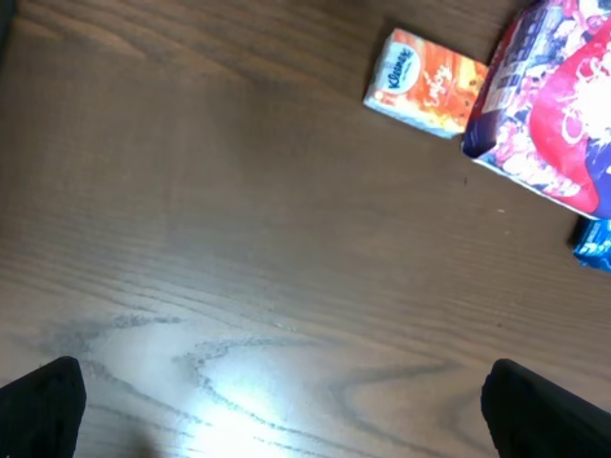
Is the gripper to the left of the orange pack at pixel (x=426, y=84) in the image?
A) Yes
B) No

A

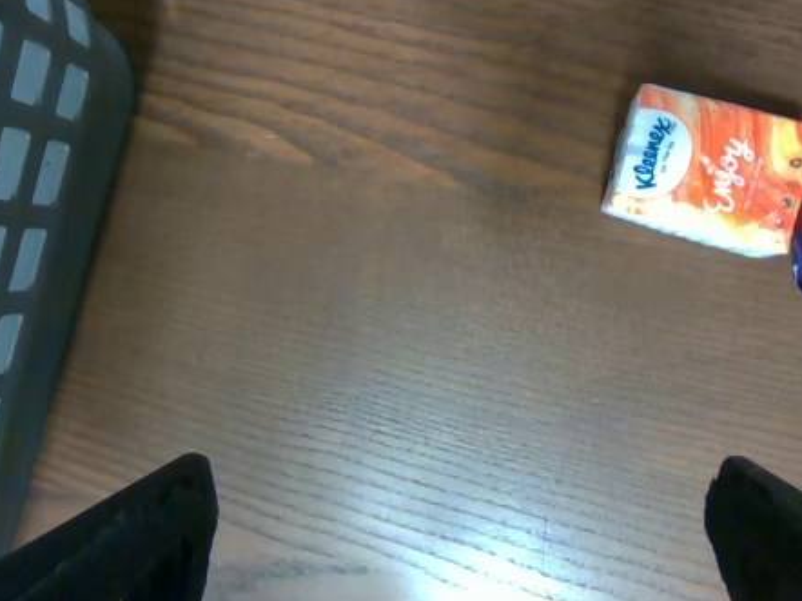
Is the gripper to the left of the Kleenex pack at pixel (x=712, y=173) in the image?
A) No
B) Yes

B

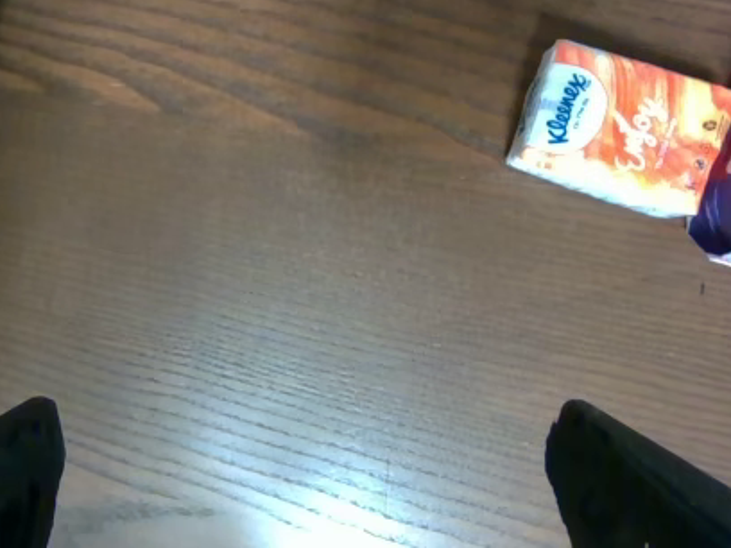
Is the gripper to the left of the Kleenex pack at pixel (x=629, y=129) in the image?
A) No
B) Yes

B

